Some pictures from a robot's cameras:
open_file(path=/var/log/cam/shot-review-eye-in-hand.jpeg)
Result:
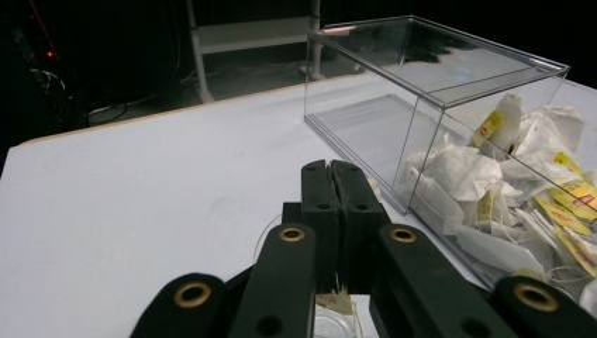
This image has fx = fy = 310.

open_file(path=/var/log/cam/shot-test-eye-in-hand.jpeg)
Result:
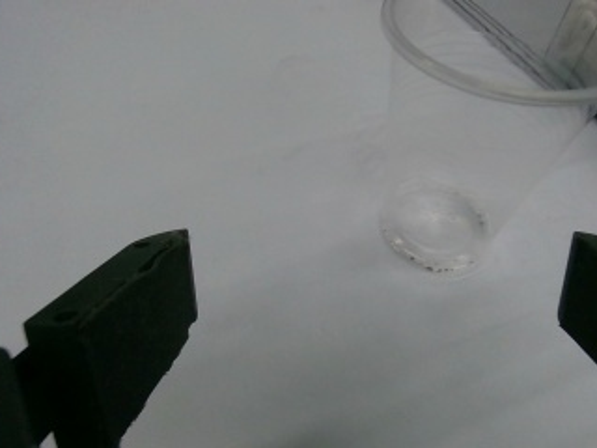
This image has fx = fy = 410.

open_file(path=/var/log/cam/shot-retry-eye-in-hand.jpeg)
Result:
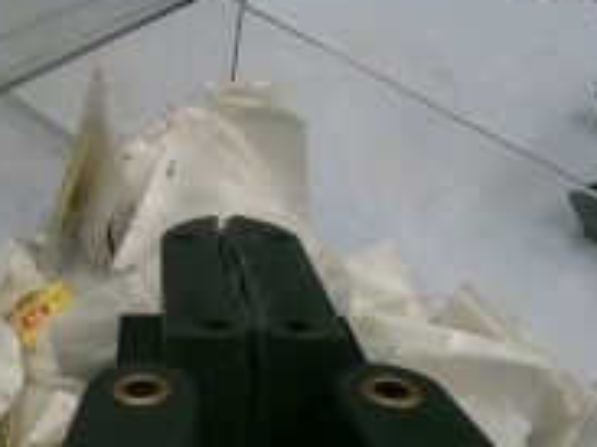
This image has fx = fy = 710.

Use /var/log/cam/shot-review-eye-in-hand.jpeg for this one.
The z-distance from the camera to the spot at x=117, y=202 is 0.278 m.
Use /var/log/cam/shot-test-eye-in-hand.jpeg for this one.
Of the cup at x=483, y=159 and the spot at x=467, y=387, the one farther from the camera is the spot at x=467, y=387.
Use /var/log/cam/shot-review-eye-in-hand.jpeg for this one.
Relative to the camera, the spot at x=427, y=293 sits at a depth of 0.054 m.
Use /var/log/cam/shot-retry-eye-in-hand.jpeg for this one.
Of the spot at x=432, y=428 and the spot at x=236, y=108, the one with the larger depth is the spot at x=236, y=108.
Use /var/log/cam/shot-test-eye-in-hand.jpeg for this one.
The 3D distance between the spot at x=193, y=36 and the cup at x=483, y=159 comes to 0.237 m.
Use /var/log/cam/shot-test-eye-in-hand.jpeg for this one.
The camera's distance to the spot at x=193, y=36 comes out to 0.285 m.
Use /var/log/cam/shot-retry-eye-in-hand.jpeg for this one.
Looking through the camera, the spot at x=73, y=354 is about 0.160 m away.
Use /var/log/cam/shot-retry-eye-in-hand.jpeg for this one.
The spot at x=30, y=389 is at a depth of 0.155 m.
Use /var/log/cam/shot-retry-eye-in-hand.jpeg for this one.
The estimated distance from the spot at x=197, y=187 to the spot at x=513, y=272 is 0.087 m.
